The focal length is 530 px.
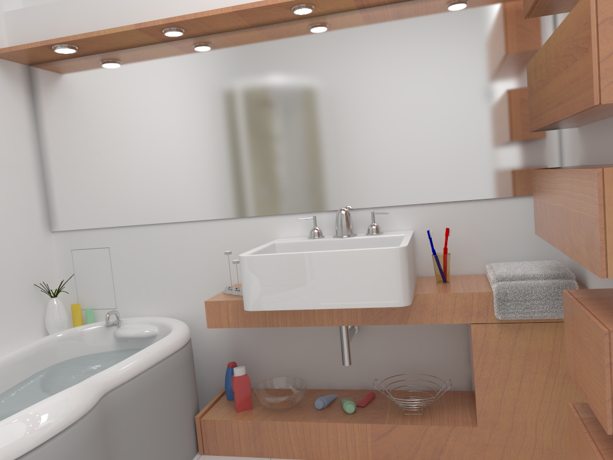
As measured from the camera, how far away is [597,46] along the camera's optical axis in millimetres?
1137

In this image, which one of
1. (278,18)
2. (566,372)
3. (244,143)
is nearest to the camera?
(566,372)

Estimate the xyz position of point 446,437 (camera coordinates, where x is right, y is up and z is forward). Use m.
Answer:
(0.56, -0.83, 2.12)

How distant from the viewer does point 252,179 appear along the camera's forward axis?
2575 millimetres

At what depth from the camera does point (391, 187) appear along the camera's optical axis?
95.1 inches

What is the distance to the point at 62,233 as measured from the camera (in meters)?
2.88

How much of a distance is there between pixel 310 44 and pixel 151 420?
1754mm

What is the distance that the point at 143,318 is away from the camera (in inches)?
107

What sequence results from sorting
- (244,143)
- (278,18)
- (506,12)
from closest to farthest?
(506,12) < (278,18) < (244,143)

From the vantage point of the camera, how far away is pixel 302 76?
2.46 metres

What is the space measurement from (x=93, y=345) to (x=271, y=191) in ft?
3.88

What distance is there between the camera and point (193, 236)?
8.84 ft

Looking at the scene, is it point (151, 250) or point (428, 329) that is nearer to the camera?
point (428, 329)

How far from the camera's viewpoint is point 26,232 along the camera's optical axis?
271 centimetres

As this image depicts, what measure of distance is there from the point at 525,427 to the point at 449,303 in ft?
1.82

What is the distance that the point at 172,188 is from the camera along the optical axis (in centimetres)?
268

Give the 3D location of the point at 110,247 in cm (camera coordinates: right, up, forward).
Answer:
(-104, -9, 282)

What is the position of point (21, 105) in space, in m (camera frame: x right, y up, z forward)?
(-1.47, 0.64, 2.74)

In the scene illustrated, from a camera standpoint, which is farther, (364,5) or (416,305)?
(364,5)

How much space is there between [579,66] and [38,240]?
8.55 feet

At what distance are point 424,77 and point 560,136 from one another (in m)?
0.62

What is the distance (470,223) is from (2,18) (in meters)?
2.49

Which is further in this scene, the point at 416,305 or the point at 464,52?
the point at 464,52
